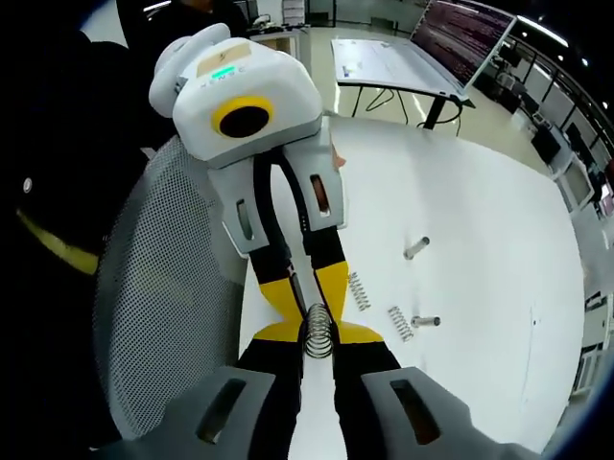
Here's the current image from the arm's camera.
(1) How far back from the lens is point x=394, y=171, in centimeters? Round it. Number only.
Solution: 34
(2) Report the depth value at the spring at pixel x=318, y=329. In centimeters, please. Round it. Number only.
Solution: 11
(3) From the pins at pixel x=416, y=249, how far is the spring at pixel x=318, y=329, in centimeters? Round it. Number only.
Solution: 19
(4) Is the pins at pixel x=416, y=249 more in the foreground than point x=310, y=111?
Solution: No.
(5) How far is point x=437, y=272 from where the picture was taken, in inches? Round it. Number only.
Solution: 11
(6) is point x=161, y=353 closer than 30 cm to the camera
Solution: Yes.
